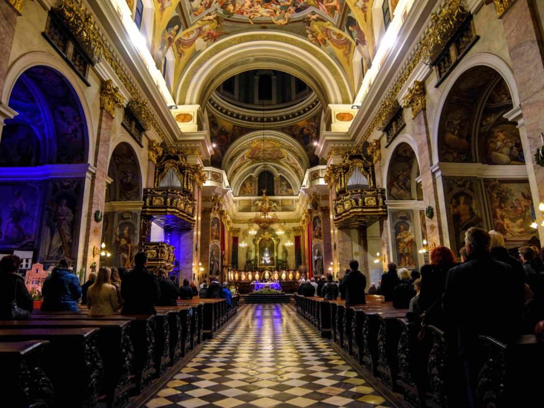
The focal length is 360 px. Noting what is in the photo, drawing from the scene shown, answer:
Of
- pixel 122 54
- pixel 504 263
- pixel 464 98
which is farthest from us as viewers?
pixel 122 54

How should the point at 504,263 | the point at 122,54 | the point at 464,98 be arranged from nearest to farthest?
1. the point at 504,263
2. the point at 464,98
3. the point at 122,54

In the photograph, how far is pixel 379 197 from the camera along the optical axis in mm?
12540

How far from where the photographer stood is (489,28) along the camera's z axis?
6.61 metres

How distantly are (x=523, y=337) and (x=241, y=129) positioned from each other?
86.6 ft

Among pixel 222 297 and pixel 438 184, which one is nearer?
pixel 438 184

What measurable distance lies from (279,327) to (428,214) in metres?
4.80

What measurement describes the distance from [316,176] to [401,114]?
41.4 feet

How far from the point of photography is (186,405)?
11.1 ft

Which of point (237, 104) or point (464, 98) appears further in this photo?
point (237, 104)

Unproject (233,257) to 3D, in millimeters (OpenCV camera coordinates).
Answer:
(-3414, 4732, 31395)

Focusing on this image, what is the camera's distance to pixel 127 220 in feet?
41.4

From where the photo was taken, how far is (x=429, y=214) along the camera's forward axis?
28.9 feet

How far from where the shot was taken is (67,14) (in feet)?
23.9

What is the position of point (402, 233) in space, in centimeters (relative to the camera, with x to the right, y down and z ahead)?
(452, 102, 1234)

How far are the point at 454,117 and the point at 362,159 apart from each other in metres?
5.68

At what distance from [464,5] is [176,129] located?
11716 mm

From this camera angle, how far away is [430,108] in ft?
29.7

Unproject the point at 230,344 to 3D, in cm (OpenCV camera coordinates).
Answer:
(-80, 269, 682)

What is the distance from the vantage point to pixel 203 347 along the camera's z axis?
260 inches

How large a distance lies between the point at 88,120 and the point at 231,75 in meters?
11.5

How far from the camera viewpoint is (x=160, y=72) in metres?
14.0

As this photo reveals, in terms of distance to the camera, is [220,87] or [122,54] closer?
[122,54]
